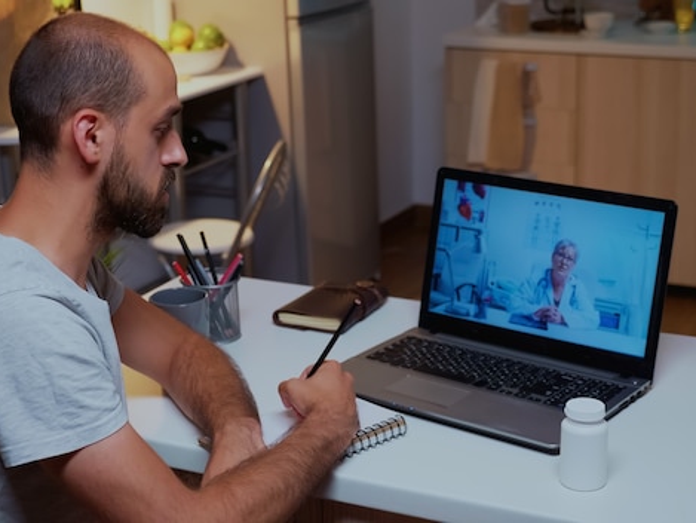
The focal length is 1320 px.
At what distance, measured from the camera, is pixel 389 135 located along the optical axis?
205 inches

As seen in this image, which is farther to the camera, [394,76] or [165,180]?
[394,76]

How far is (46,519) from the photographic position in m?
1.54

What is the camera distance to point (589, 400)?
1535 millimetres

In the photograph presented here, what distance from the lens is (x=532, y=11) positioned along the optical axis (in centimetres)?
478

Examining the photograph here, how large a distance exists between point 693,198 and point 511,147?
0.62 m

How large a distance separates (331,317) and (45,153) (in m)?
0.71

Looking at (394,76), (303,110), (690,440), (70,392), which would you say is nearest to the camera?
(70,392)

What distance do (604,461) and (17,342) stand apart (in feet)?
2.19

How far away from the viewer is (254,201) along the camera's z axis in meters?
3.36

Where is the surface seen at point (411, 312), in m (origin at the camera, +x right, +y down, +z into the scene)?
(0.10, 0.08, 2.15)

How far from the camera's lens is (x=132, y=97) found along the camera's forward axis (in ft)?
4.81

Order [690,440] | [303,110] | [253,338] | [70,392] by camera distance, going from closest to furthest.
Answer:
[70,392], [690,440], [253,338], [303,110]

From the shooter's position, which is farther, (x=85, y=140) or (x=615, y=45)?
(x=615, y=45)

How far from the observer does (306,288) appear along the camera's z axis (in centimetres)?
228

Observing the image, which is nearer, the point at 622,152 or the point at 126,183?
the point at 126,183

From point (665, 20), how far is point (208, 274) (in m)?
2.83

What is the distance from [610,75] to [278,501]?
304 cm

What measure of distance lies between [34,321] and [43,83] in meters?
0.27

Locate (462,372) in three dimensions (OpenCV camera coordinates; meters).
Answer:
(0.16, 0.15, 1.85)

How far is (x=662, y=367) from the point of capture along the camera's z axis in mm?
1889

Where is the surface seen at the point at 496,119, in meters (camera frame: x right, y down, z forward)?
(0.49, -0.47, 4.39)

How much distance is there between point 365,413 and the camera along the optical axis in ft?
5.76
